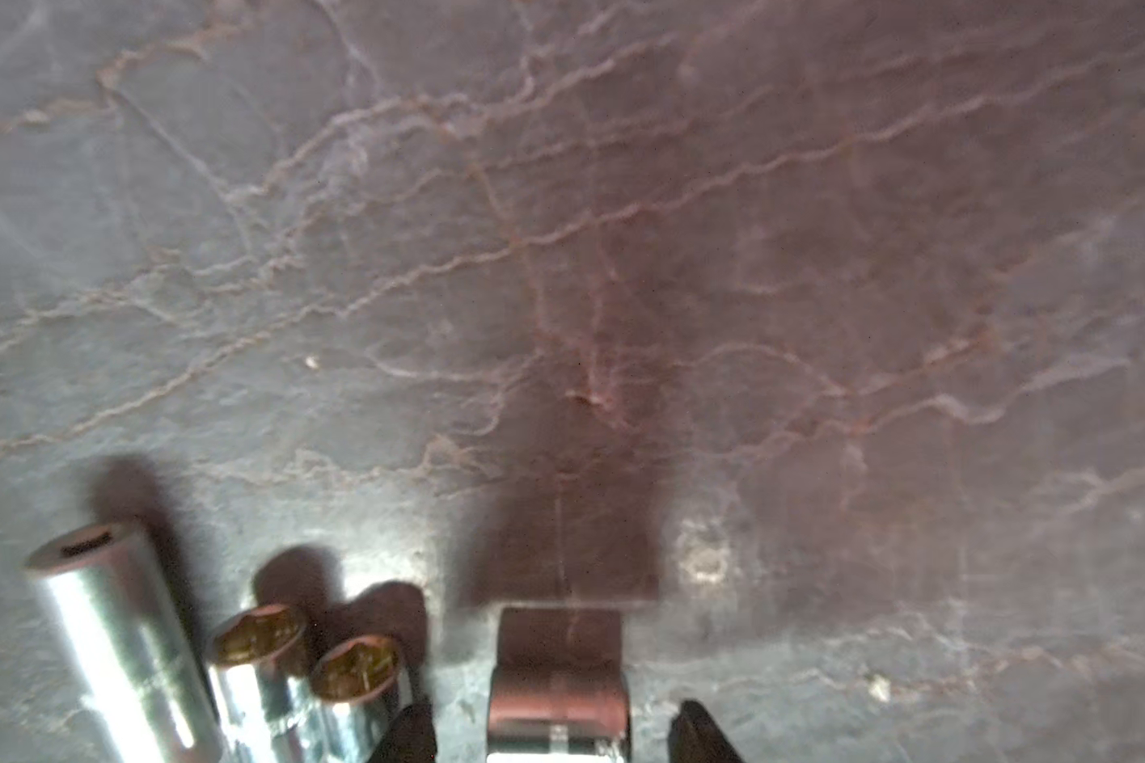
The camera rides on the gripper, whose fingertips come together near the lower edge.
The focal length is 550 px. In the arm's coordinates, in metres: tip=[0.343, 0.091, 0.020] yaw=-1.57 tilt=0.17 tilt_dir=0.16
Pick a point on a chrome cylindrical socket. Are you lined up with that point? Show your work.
Chrome cylindrical socket: at (94, 574)
Spot straight below the gripper: (548, 742)
Offset right in the picture: about -0.073 m
Offset up in the picture: about 0.031 m
Picture right, in the arm's axes = (cos(yaw), sin(yaw)) = (cos(-1.57), sin(-1.57)) = (0.001, -1.000)
Picture up, in the arm's axes = (-sin(yaw), cos(yaw)) = (1.000, 0.001)
Move = offset right * picture right + offset up * picture up = -0.073 * (0.001, -1.000) + 0.031 * (1.000, 0.001) = (0.031, 0.073) m
Target = tip + move = (0.343, 0.091) + (0.031, 0.073) = (0.374, 0.164) m
Length of the move = sqrt(0.031^2 + 0.073^2) = 0.079 m
Lined up (within 0.02 m)? 0.079 >= 0.02, so no
